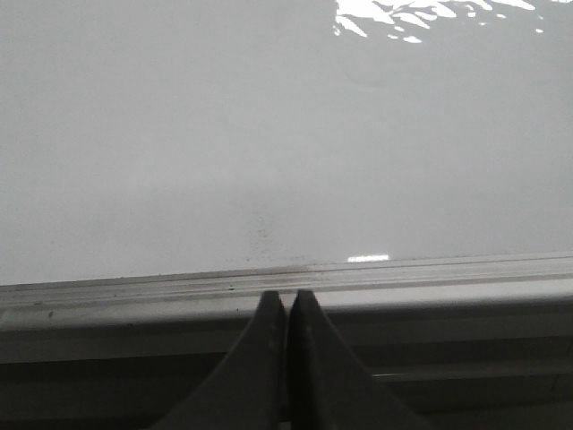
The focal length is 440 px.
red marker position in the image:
Not in the image
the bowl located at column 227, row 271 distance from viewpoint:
Not in view
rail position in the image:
column 287, row 278
